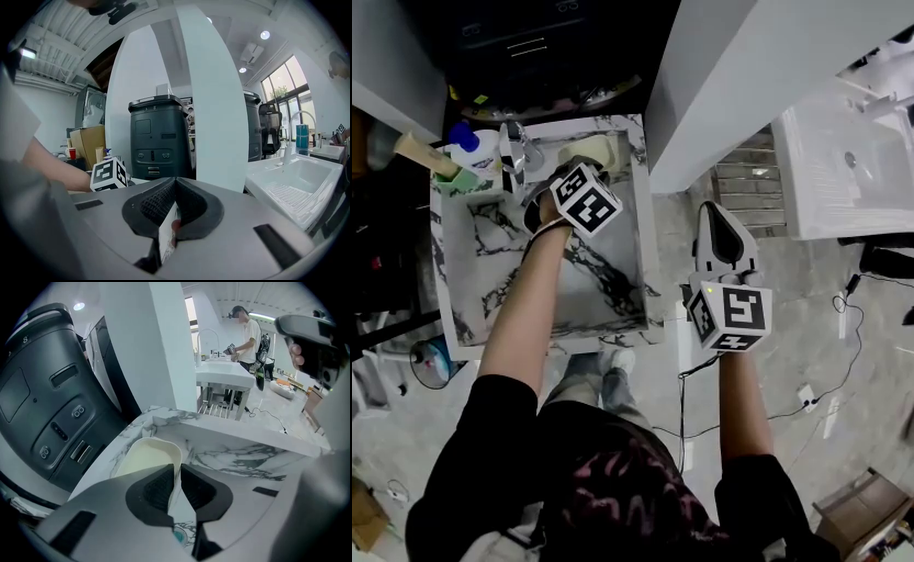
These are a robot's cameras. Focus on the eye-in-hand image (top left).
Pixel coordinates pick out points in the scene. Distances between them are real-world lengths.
(1) Can you measure pixel column 245, row 95 to pixel column 102, row 98?
Solution: Straight line: 223.6 centimetres.
(2) How far is pixel column 233, row 138 from me, looking through this camera?
Solution: Its depth is about 27.1 centimetres.
(3) How much farther into the scene does pixel column 140, row 65 lie than pixel column 245, row 95?
Solution: Estimated 61.3 centimetres.
(4) Find the depth of pixel column 227, row 150.
Solution: I'd say 27.7 centimetres.
(5) Compare the depth of pixel column 135, row 103 and pixel column 155, row 188. Which is farther?
Solution: The farther one is pixel column 135, row 103.
(6) Tell me how far into the scene pixel column 102, row 98 sits, measured from the camera.
Solution: Roughly 125.8 centimetres.
